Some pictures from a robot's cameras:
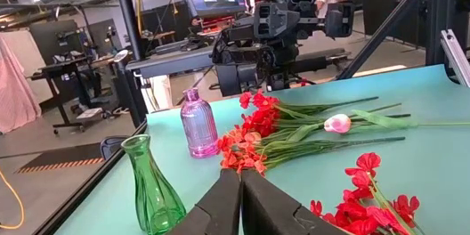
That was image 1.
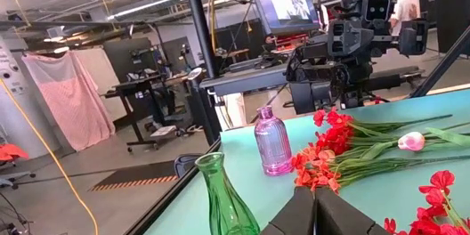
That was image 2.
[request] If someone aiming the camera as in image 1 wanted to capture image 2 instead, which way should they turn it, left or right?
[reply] left
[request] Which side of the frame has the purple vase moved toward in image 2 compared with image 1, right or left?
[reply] right
